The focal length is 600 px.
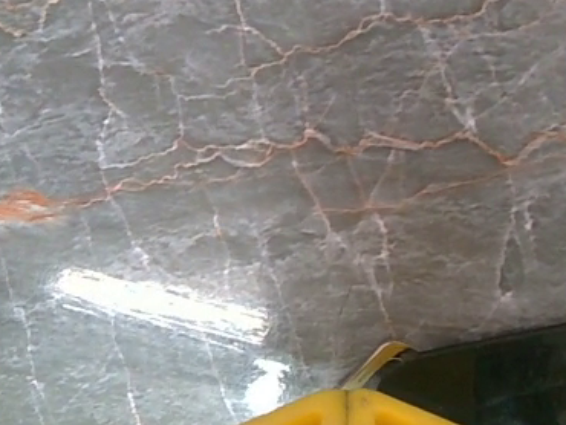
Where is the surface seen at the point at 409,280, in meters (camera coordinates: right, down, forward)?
(0.022, 0.012, 0.102)

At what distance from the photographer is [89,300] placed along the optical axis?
0.384 feet

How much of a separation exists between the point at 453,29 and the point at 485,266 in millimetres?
40

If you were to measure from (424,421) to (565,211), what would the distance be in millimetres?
42

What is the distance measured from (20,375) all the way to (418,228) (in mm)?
83

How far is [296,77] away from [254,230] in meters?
0.028

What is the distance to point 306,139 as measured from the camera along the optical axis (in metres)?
0.100

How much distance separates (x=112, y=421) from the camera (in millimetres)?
123

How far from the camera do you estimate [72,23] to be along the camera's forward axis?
10.5 cm

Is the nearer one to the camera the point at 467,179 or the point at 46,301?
the point at 467,179

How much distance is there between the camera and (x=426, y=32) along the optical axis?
0.092 metres

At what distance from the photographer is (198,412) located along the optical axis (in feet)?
0.387

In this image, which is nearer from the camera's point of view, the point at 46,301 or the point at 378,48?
the point at 378,48

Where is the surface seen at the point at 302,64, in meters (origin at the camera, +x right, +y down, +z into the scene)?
(0.003, -0.024, 0.098)

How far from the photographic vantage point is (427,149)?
9.6cm

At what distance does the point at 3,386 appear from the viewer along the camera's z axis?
12.6cm

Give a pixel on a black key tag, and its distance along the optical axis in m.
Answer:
(528, 387), 0.098 m
